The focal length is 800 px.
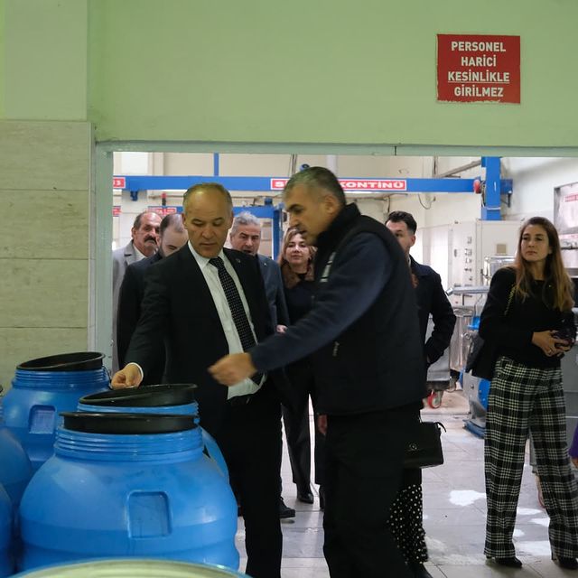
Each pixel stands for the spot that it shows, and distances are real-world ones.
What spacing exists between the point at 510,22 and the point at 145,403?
105 inches

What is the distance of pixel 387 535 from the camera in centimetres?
232

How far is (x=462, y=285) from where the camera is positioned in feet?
34.0

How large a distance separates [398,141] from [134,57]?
123 cm

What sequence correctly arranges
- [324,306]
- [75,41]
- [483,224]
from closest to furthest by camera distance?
[324,306] → [75,41] → [483,224]

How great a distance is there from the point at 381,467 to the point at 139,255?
258cm

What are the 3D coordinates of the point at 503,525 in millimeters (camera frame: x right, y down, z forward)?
(937, 1032, 3475)

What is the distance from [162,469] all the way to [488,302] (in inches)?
91.8

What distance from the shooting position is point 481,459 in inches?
227

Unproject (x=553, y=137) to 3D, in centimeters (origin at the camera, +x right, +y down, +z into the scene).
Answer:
(120, -69, 362)

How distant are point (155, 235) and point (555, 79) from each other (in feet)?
7.41

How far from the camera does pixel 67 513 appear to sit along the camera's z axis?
4.93 feet

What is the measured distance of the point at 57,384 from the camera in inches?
86.7

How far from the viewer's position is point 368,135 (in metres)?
3.56

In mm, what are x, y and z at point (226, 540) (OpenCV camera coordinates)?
(-129, 515, 1630)

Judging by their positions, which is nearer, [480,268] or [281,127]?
[281,127]

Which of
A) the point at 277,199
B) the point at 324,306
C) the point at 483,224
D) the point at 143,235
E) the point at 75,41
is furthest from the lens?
the point at 277,199

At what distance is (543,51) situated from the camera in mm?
3590

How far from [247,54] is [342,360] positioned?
5.79 feet

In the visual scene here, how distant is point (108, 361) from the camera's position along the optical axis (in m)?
3.58

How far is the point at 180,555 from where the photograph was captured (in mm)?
1521

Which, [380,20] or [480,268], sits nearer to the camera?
[380,20]
